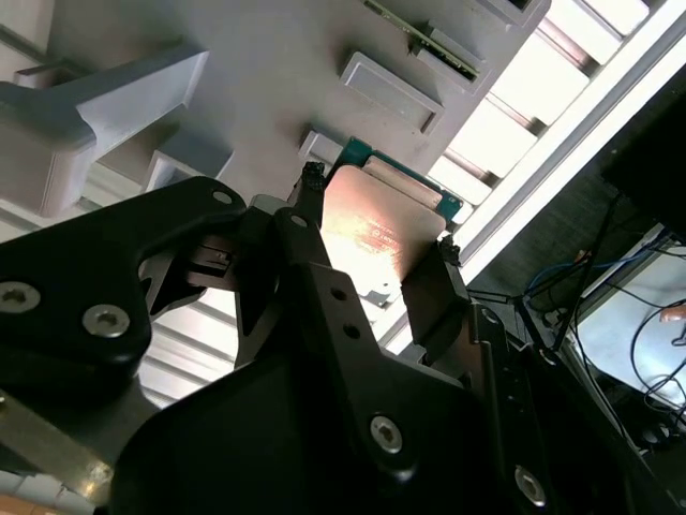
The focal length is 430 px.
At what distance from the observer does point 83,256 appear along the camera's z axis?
0.072 metres

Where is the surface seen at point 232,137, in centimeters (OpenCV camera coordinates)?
(-6.4, -7.0, 25.1)

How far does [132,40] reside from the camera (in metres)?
0.224

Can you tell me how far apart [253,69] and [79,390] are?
0.684 ft

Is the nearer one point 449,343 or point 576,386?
point 576,386

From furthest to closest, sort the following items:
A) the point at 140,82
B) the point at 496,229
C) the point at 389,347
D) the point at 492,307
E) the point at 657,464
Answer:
the point at 657,464 → the point at 492,307 → the point at 389,347 → the point at 496,229 → the point at 140,82

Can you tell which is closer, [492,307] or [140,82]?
[140,82]

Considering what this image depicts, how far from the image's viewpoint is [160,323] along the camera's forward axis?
341 mm

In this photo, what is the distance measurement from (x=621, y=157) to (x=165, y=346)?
119.8 centimetres

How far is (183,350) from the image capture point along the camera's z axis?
1.172 ft

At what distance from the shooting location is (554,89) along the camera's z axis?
23.9 cm

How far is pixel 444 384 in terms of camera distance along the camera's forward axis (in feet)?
0.287

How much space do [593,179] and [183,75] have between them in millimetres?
1222

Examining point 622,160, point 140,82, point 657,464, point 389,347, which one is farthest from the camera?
point 657,464

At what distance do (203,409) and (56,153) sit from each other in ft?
0.300

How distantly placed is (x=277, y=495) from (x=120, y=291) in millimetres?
40

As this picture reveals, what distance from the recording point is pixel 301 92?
236 millimetres

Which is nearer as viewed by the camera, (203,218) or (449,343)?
(203,218)

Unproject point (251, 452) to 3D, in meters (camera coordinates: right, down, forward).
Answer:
(-0.013, 0.027, 0.059)

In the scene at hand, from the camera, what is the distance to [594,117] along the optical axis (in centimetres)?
24.7

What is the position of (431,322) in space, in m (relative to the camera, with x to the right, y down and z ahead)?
(0.028, 0.021, 0.133)

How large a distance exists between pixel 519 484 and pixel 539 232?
1.319 meters

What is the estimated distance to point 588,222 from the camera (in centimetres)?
122.7
